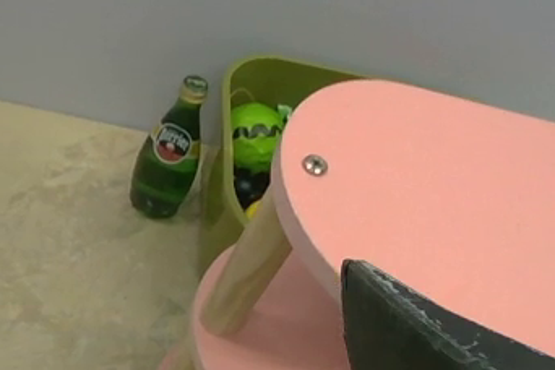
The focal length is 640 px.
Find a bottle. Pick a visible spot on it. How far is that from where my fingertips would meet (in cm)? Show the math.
Where the fingertips would meet: at (153, 272), depth ≈ 14.8 cm
Bottle: at (169, 154), depth ≈ 65.4 cm
Forward = object depth - fingertip depth = 65.4 - 14.8 = 50.6 cm
Right of the fingertips ≈ -1.2 cm
Down from the fingertips ≈ -3.7 cm
Distance = √(forward² + right² + down²) = √(50.6² + (-1.2)² + (-3.7)²) = 50.7 cm
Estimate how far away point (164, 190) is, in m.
0.697
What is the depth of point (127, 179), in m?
0.757
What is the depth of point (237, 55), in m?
0.725
